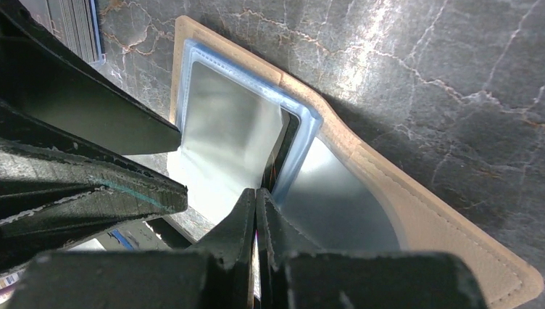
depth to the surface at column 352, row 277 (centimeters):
3.2
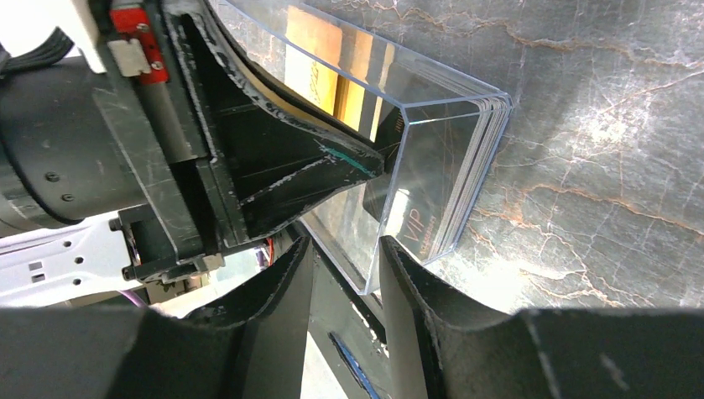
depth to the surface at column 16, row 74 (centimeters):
11.2
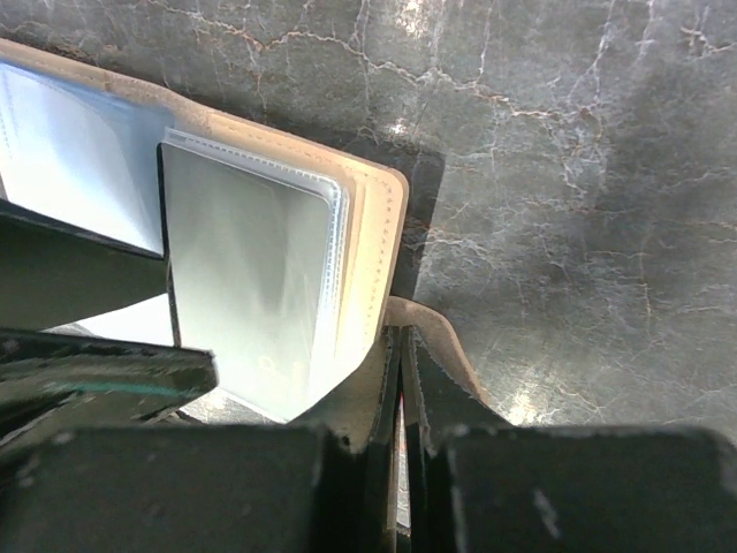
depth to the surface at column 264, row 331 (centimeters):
16.1
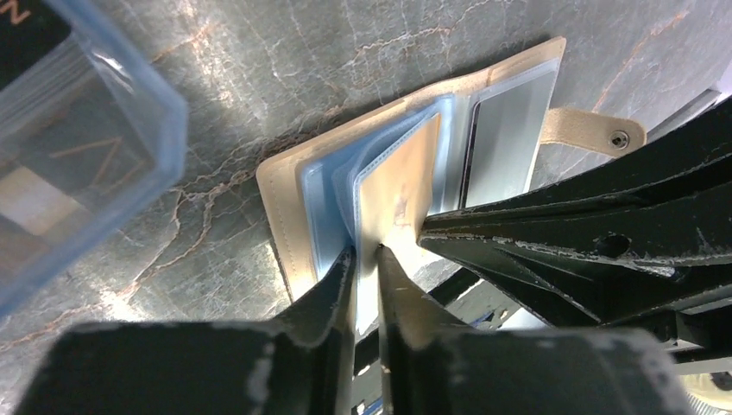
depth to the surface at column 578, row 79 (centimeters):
21.6
